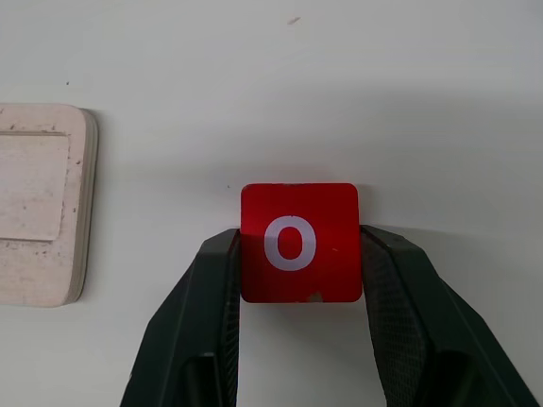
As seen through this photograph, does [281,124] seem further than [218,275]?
Yes

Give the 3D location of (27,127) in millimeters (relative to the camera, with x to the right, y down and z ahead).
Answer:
(-74, -23, 110)

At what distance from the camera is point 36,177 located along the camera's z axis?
109mm

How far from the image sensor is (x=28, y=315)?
4.31 inches

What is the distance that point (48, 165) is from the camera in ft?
0.358

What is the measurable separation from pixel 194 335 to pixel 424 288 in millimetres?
42

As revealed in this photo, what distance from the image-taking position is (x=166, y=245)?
109 mm

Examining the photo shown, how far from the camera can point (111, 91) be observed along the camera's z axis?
4.49 inches

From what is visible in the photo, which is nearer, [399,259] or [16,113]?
[399,259]

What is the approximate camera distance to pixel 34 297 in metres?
0.105

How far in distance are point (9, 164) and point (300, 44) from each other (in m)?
0.096

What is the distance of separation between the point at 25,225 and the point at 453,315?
0.114 meters

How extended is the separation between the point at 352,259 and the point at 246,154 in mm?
44

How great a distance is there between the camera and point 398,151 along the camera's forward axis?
111mm

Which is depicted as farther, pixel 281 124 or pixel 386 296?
pixel 281 124

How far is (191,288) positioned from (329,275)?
3.7 cm

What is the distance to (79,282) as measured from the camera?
0.108 metres

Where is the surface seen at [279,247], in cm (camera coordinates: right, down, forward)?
(0.2, 1.1, 9.3)

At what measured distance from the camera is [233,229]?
0.315 feet

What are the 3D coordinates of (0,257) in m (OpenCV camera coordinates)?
(-0.080, 0.016, 0.106)

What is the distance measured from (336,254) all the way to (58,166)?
0.279 feet
